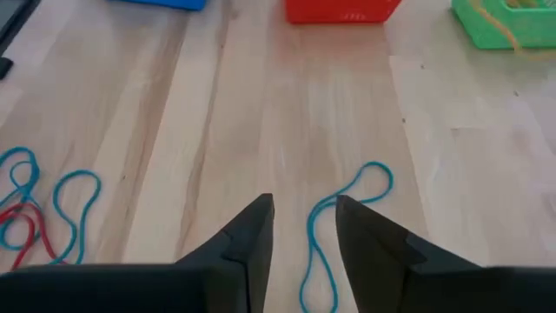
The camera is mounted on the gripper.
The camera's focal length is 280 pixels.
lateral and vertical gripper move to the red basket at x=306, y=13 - right 0.020 meters, then up 0.098 meters
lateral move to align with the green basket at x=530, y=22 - right 0.252 meters
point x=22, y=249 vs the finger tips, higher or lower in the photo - lower
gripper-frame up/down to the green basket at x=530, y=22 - up 0.086 meters
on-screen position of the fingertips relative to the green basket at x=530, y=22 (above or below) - below
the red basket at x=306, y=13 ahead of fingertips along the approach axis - 0.269 meters
